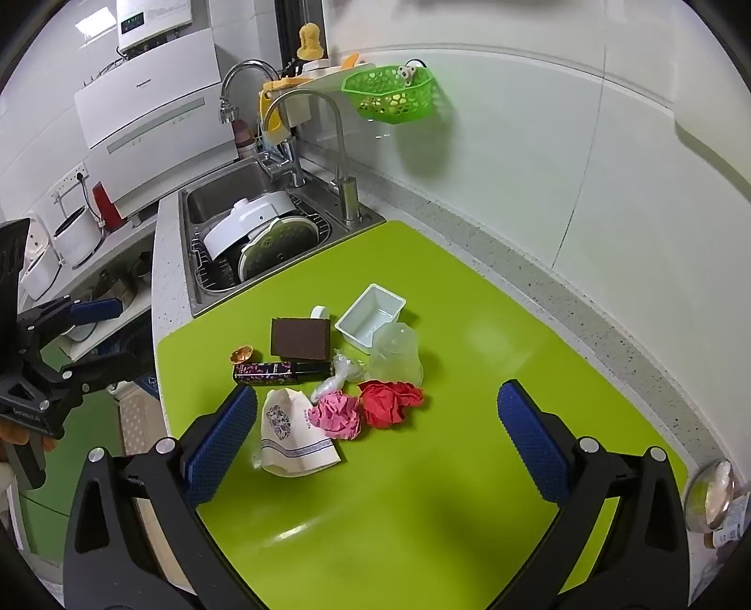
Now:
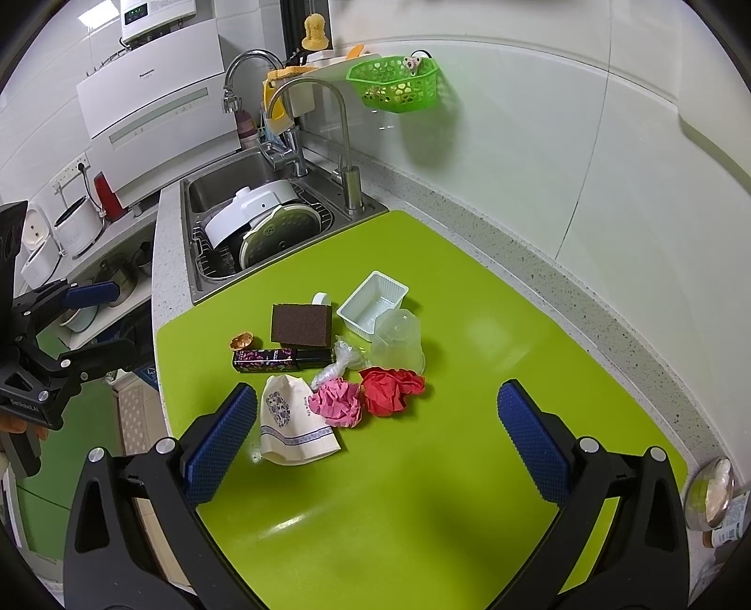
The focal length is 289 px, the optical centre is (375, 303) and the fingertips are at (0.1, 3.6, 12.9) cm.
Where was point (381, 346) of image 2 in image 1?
[379, 360]
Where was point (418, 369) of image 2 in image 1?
[416, 381]
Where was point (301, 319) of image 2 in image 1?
[300, 332]
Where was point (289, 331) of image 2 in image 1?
[289, 344]
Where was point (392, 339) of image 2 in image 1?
[390, 352]
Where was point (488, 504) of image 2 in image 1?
[489, 508]
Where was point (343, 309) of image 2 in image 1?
[342, 322]
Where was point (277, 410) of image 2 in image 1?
[278, 423]
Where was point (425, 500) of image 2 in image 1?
[427, 506]
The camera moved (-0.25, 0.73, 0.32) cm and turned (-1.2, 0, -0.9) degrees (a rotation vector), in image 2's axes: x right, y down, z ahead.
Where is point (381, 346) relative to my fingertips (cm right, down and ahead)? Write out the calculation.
Match in image 1: (379, 360)
Lens distortion: small
Corrected for the turn = (379, 360) rotated by (1.2, 0, 0.9) degrees = (378, 354)
Shift in y = 354 - 346 = 8 px, too small to triangulate
Estimated depth: about 28.1 cm
Right of the camera = (x - centre x) * depth / focal length = (381 - 375) * 28.1 / 289 = 0.6 cm
Down from the camera = (y - centre y) * depth / focal length = (346 - 303) * 28.1 / 289 = 4.2 cm
Offset = (right, down, depth) - fingertips = (0.6, 4.2, 28.1) - (0.1, 3.6, 12.9) = (0.5, 0.6, 15.2) cm
Between the fingers? no
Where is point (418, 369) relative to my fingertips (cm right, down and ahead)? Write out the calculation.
Match in image 1: (416, 381)
Lens distortion: small
Corrected for the turn = (416, 381) rotated by (1.2, 0, 0.9) degrees = (415, 375)
Shift in y = 375 - 369 = 6 px, too small to triangulate
Estimated depth: about 30.4 cm
Right of the camera: about 4.7 cm
Down from the camera: about 7.1 cm
Offset = (right, down, depth) - fingertips = (4.7, 7.1, 30.4) - (0.1, 3.6, 12.9) = (4.6, 3.5, 17.5) cm
Between the fingers? no
